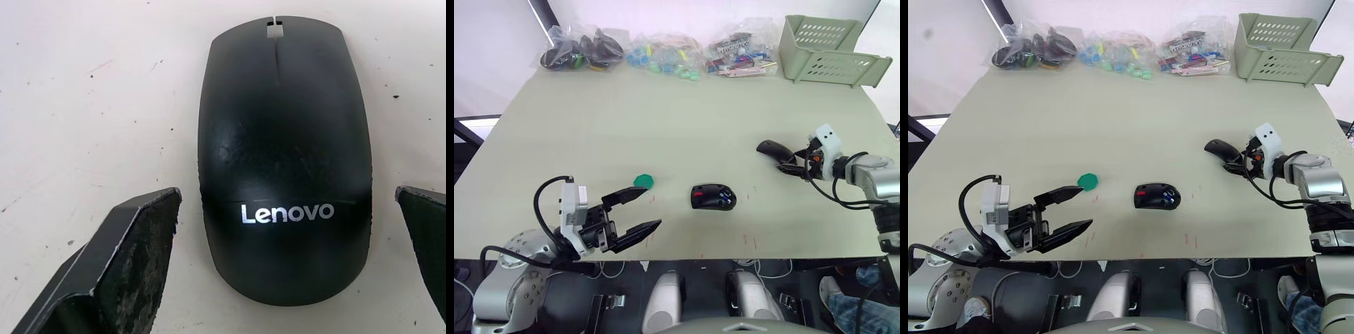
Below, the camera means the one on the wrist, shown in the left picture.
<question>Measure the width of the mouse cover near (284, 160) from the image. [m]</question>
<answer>That'd be about 0.054m.</answer>
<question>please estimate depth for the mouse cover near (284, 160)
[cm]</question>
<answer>Approximately 9.2cm.</answer>
